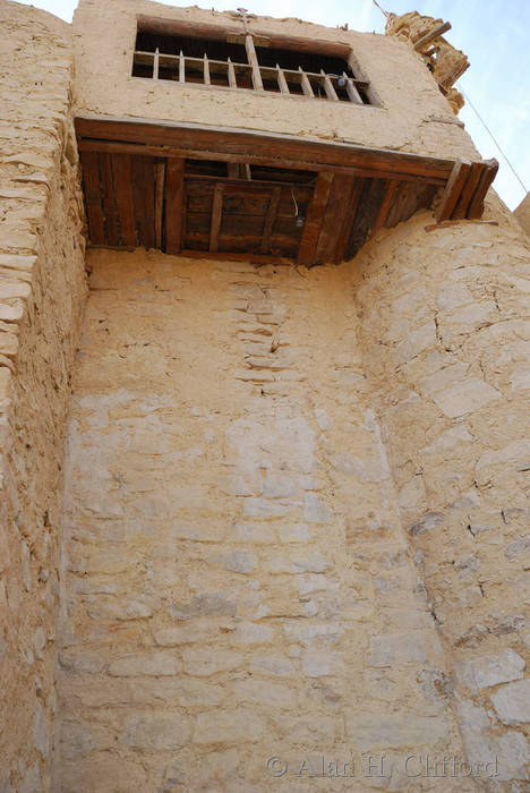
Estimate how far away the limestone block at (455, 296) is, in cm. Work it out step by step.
Opposite edges: (437, 298), (473, 298)
Physical size ≈ 29.2 cm
Size in pixels = 473 − 437 = 36 px
Focal length ≈ 590 px
Distance from the camera = focal length × physical size / size in pixels = 590 × 29.2 / 36 = 478.6 cm
